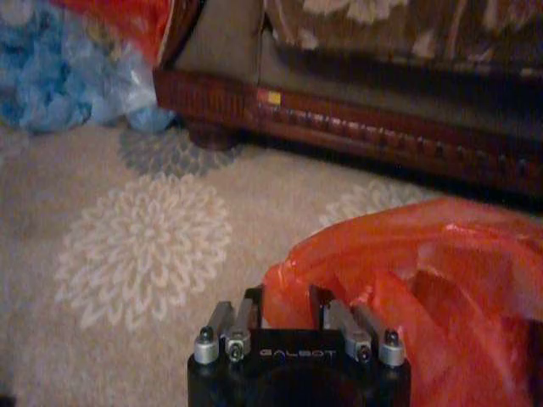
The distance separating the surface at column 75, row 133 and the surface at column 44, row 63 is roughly 14.9 centimeters.
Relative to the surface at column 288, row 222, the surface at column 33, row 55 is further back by 10.9 centimeters.
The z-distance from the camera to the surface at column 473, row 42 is 42.9 centimeters.
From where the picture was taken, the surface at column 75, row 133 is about 76.4 centimeters away.
